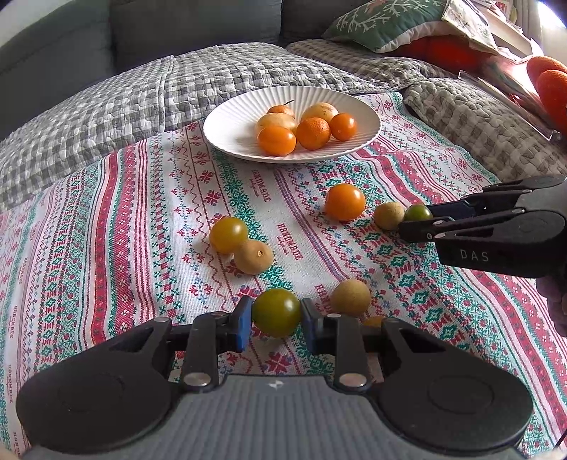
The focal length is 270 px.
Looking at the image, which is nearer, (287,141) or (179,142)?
(287,141)

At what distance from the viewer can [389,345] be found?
7.9 centimetres

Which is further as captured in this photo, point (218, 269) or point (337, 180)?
point (337, 180)

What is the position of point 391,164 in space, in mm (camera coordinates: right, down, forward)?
(129, -87, 266)

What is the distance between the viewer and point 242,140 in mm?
295

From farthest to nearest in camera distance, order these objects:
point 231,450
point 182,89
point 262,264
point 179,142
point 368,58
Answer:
1. point 368,58
2. point 182,89
3. point 179,142
4. point 262,264
5. point 231,450

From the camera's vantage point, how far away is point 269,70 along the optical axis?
381 mm

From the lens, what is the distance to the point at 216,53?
0.599 meters

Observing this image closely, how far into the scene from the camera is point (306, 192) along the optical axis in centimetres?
25.3

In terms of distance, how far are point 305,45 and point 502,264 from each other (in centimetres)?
83.9

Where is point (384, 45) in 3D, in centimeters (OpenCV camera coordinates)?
(23.5, -42.4, 41.6)

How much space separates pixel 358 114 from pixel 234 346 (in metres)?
0.314

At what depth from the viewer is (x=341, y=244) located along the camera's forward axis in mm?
216

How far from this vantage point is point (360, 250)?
20.9 centimetres

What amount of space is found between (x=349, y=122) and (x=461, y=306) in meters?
0.214

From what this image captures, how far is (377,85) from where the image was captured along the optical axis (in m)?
0.391

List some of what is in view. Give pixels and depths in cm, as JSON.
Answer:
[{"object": "green tomato", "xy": [276, 312], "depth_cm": 14.0}]

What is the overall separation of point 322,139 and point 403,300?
18.1 cm
